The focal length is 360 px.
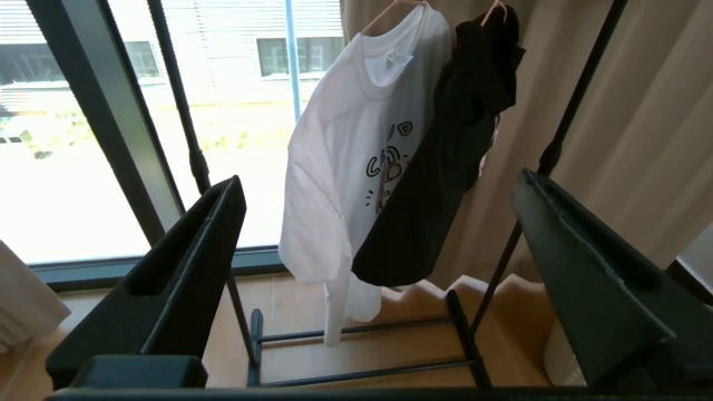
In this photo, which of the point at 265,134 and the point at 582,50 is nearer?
the point at 582,50

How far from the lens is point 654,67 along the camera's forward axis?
858 millimetres

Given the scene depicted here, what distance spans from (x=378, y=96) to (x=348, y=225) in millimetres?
260

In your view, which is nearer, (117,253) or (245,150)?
(245,150)

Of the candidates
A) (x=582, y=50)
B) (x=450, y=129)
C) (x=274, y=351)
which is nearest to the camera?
(x=450, y=129)

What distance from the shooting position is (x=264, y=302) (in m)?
1.476

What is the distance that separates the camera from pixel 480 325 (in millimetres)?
1433

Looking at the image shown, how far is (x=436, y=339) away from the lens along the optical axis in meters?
1.379

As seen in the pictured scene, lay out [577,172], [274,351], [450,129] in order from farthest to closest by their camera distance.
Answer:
1. [274,351]
2. [577,172]
3. [450,129]

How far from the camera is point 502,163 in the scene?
41.62 inches

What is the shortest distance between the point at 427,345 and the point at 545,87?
3.201 ft

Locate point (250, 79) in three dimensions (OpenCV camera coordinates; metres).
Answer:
(-0.307, -0.368, 1.092)

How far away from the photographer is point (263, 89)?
1110mm

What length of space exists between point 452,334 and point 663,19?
45.50 inches

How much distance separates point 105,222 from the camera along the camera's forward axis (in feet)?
4.976

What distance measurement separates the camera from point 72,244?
62.86 inches

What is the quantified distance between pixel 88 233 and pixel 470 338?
5.455ft

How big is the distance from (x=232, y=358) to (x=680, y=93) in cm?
155.3

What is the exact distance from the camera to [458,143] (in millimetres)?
634

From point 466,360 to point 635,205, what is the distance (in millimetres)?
760

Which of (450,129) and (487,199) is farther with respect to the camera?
(487,199)

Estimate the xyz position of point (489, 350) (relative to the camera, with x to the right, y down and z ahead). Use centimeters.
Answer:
(52.5, 56.8, 134.6)

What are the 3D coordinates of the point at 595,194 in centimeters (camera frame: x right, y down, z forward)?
(74.4, -1.8, 107.8)
